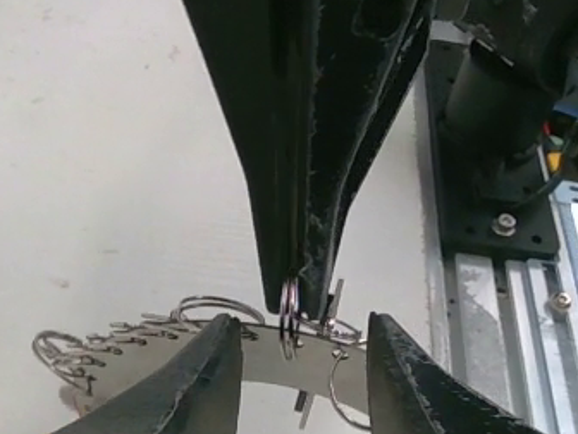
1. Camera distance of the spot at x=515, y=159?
Around 16.5 in
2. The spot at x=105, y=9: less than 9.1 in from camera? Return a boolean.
False
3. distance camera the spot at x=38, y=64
Around 17.3 in
